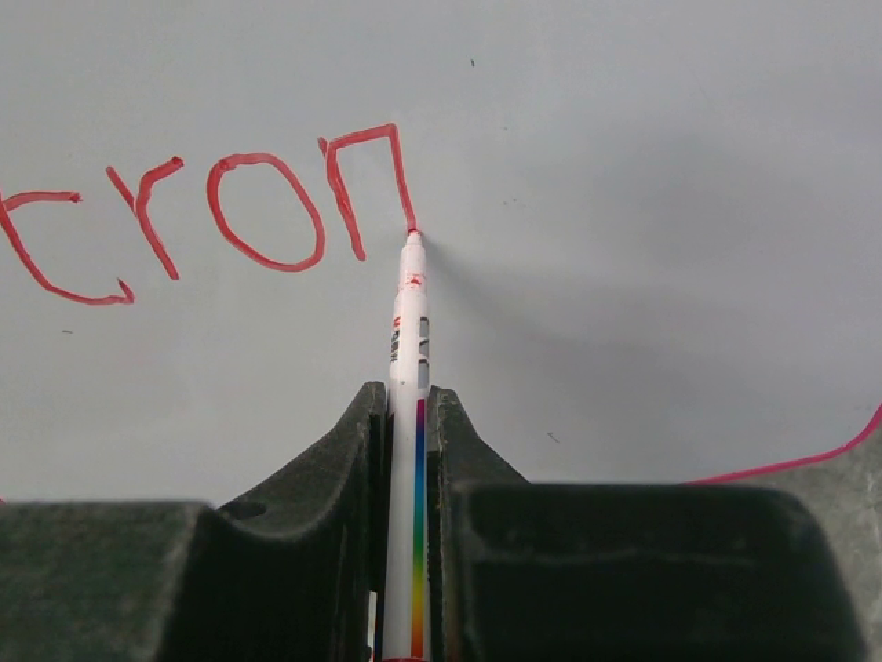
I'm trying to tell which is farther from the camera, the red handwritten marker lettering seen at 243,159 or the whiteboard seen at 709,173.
The whiteboard
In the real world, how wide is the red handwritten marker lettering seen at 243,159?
2.9 centimetres
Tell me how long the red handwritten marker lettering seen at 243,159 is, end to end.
4.2 centimetres
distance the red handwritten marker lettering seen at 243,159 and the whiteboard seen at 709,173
14.6 centimetres
